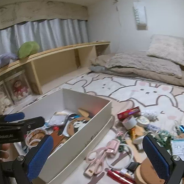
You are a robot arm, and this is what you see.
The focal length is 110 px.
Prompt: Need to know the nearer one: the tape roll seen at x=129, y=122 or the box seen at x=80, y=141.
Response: the box

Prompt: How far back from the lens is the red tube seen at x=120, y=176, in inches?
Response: about 7.6 inches

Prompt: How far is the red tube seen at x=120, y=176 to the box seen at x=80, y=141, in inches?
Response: about 5.5 inches

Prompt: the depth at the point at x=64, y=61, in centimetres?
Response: about 109.3 centimetres

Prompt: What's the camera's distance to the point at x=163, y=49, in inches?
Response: about 28.6 inches

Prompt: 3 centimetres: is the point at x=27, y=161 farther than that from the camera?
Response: yes

